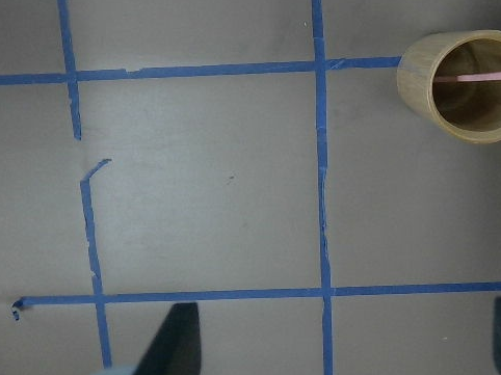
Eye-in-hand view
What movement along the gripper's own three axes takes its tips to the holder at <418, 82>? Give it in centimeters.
7.4 centimeters to the right; 8.0 centimeters up; 22.4 centimeters forward.
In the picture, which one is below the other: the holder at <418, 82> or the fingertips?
The fingertips.
